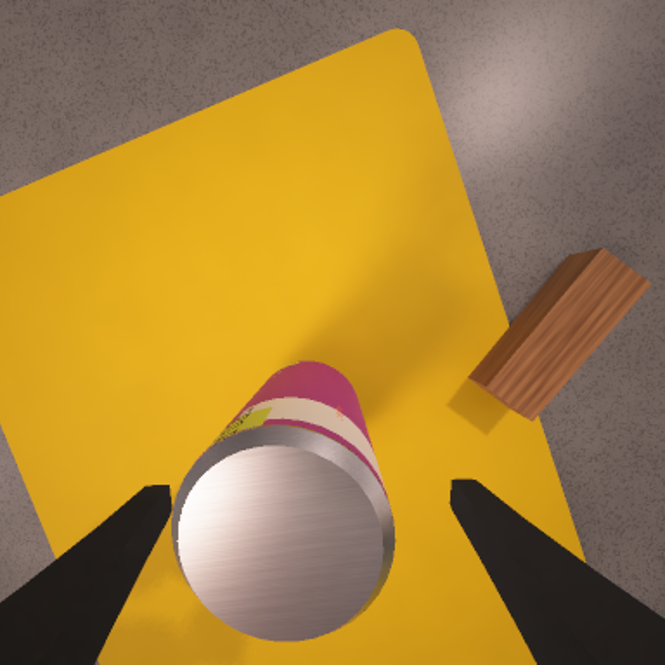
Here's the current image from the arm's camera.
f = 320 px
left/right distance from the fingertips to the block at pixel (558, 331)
right by 0.135 m
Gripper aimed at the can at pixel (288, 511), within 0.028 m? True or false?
true
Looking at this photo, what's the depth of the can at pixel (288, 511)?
0.089 m
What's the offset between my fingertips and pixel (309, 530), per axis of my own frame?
left by 0.000 m, down by 0.017 m, forward by 0.007 m
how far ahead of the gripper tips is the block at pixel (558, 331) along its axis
0.100 m
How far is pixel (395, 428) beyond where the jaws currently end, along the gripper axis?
0.122 m
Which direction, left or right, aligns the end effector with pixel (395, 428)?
right
